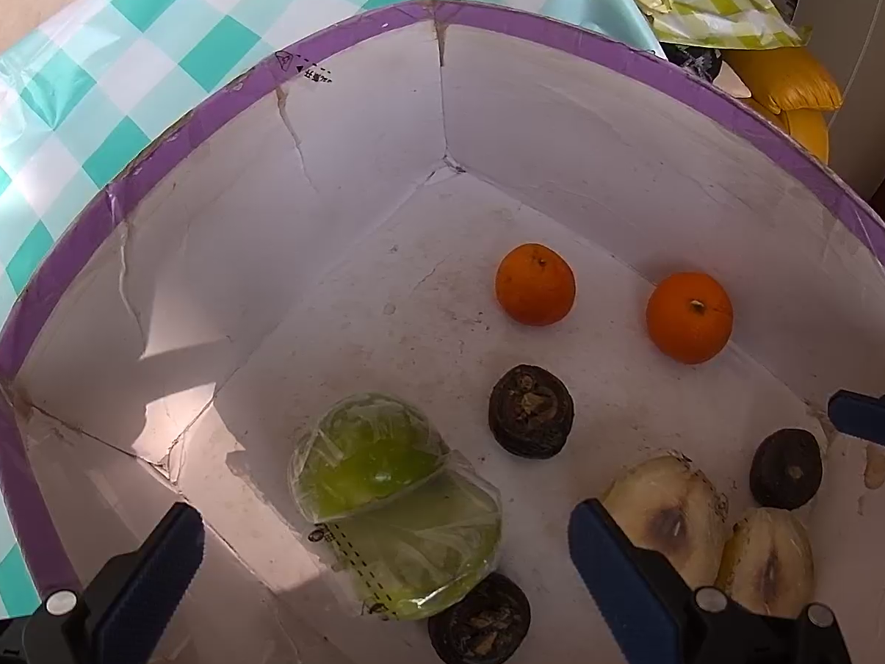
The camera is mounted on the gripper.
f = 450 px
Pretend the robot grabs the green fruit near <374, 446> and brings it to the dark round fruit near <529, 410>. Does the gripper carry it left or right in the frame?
Right.

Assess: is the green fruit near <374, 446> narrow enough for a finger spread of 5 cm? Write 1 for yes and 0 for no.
1

